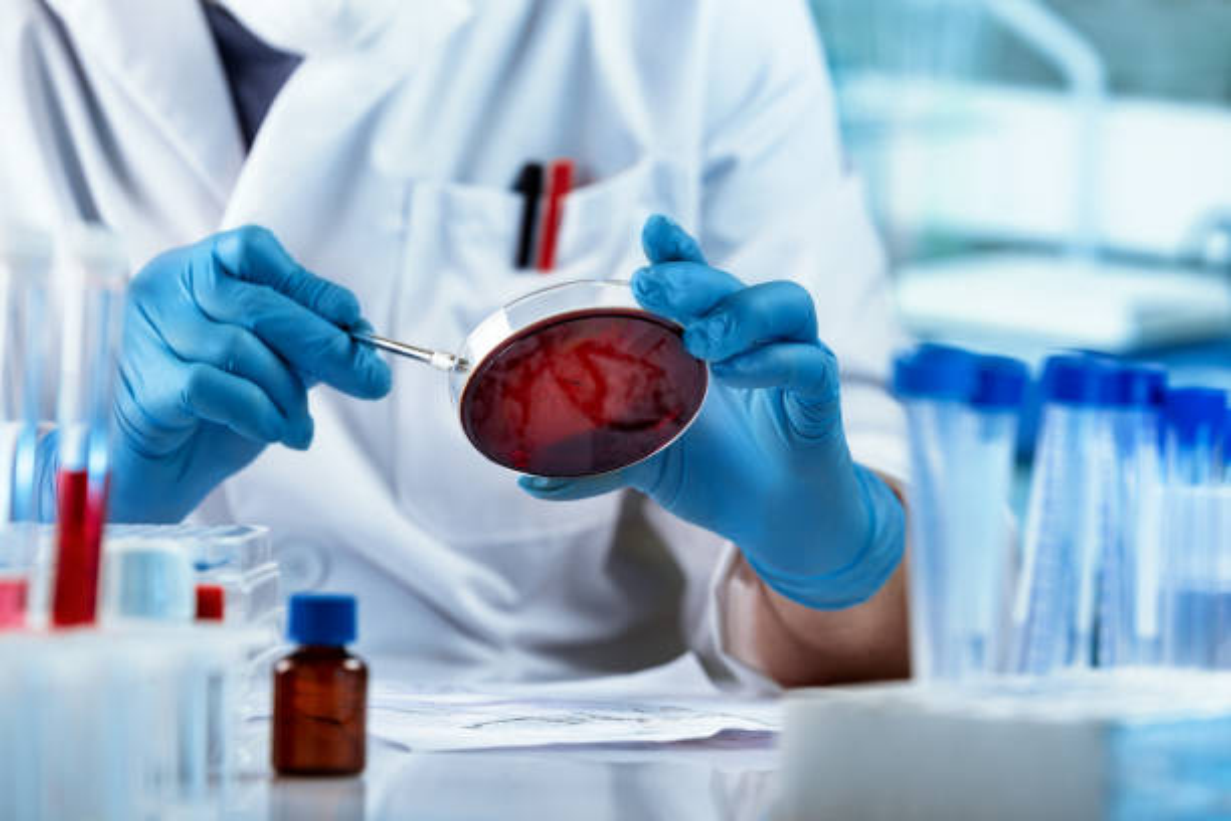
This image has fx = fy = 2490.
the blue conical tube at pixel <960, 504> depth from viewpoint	0.731 metres
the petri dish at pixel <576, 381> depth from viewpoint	0.895 metres
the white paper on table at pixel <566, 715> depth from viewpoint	0.917 metres
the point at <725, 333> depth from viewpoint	0.867 metres
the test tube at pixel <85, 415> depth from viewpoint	0.708 metres
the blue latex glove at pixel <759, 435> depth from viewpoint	0.987 metres
